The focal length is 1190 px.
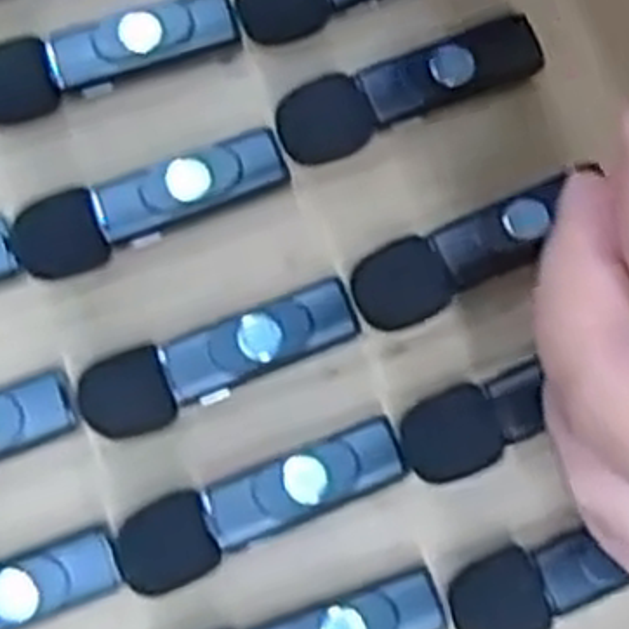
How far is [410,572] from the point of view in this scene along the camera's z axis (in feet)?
0.902

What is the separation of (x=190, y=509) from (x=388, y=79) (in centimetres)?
10.8

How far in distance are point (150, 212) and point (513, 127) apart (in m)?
0.090

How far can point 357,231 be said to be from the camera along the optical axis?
289 millimetres

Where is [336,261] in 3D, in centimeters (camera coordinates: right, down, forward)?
(0.5, -1.3, 28.9)

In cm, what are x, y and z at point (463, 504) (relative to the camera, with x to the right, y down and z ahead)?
(3.5, 4.4, 28.6)

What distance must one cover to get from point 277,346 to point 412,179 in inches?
2.16

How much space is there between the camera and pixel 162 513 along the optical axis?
0.893ft

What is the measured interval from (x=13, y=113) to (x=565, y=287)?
14.5 cm

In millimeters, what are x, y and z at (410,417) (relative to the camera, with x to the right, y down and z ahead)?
(22, 23, 275)

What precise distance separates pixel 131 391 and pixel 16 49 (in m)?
0.085

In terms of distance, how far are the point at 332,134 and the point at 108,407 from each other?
8.1 cm

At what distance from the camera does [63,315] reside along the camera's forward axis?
287 mm

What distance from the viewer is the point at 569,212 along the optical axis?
0.211 m

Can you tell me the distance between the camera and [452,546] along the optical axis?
0.282 m

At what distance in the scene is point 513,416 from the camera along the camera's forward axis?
0.892ft

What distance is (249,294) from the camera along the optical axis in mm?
289

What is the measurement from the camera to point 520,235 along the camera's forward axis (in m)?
0.273
